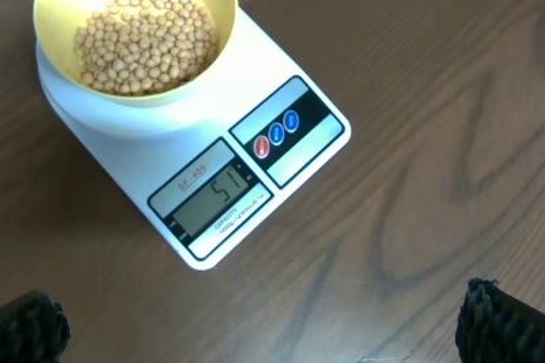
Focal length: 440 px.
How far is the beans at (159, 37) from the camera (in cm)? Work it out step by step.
Actual size ≈ 9.3 cm
Endpoints: (79, 56), (215, 24)
Size in the image = √((215 - 79)² + (56 - 24)²) = 140 px
Distance from the camera = focal length · actual size / size in the image = 440 · 9.3 / 140 = 29.2 cm
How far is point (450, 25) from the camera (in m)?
0.374
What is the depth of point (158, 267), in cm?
30.0
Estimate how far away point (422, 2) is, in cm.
37.8
